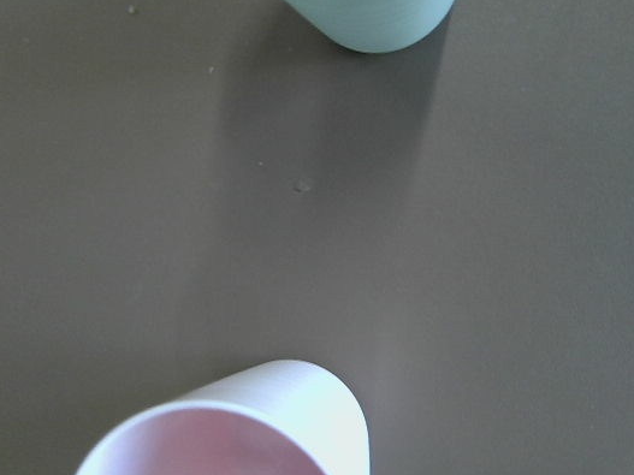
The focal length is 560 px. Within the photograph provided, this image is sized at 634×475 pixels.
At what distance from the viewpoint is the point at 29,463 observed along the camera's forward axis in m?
0.237

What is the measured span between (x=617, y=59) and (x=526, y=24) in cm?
3.3

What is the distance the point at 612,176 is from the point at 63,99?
0.700ft

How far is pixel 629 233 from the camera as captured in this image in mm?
187

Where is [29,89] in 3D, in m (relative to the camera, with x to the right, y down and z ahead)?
(-0.119, -0.061, 0.234)

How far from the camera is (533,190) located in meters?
0.193

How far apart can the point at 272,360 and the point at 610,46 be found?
0.543 ft

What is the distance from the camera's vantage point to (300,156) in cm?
21.0

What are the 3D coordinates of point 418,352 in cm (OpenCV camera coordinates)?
(3.7, 4.2, 20.3)

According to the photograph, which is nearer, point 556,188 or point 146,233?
point 556,188

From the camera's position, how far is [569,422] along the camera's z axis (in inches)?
7.56

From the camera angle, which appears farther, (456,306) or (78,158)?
(78,158)

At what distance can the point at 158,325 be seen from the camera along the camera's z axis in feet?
0.735

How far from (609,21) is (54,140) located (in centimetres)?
21.6

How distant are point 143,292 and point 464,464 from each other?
0.453 ft

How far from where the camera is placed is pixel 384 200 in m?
0.204

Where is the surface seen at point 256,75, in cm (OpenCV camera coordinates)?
(-2.3, -6.2, 21.3)

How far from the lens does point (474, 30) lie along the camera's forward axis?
0.196 m

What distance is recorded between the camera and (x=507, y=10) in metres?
0.193

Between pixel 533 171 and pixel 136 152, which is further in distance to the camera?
pixel 136 152
